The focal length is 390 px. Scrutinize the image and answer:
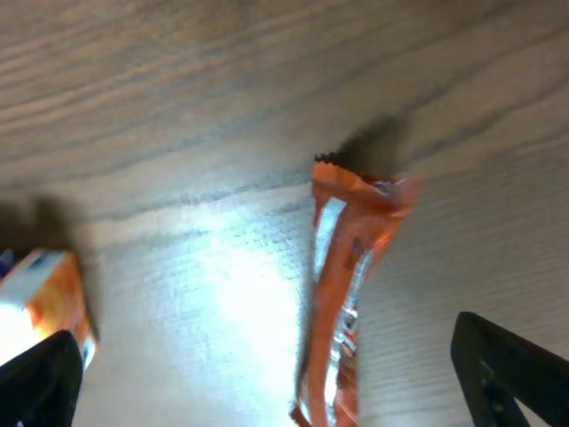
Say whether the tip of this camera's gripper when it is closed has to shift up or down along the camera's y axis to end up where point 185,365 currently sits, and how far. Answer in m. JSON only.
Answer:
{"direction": "down", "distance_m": 0.062}

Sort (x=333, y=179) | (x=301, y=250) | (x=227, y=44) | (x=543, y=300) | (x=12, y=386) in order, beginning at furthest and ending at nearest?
(x=543, y=300) → (x=301, y=250) → (x=333, y=179) → (x=227, y=44) → (x=12, y=386)

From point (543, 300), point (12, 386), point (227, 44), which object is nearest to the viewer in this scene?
point (12, 386)

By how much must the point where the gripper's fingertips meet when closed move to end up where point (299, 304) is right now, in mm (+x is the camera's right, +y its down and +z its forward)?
(16, 17, 127)

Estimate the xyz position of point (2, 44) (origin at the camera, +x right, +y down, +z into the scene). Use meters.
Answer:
(-0.123, -0.074, 0.157)

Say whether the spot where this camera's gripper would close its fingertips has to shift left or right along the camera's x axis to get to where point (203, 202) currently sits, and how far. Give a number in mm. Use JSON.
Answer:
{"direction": "left", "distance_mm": 33}

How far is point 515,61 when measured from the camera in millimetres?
171

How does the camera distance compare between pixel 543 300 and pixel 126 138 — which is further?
pixel 543 300

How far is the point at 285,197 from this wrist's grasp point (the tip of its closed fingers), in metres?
0.11

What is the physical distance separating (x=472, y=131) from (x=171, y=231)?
0.15m

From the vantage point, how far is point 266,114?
0.18m

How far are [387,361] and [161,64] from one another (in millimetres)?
210

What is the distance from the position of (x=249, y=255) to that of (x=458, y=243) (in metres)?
0.11

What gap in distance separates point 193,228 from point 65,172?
0.07 meters

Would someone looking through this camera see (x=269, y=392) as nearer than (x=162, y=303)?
No

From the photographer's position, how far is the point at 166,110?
173mm

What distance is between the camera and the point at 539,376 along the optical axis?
7.1 cm

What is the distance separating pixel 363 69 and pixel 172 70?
0.274ft

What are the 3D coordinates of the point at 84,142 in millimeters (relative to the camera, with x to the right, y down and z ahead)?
(-96, -34, 177)

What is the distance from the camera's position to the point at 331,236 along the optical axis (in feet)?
0.64

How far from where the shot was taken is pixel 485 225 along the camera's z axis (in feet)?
0.67

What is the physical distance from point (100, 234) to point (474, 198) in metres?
0.19

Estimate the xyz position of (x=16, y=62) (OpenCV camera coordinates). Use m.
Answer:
(-0.120, -0.067, 0.161)

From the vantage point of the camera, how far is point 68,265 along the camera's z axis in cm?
19.5

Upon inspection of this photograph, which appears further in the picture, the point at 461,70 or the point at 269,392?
the point at 269,392

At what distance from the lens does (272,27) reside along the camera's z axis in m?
0.16

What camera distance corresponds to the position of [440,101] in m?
0.18
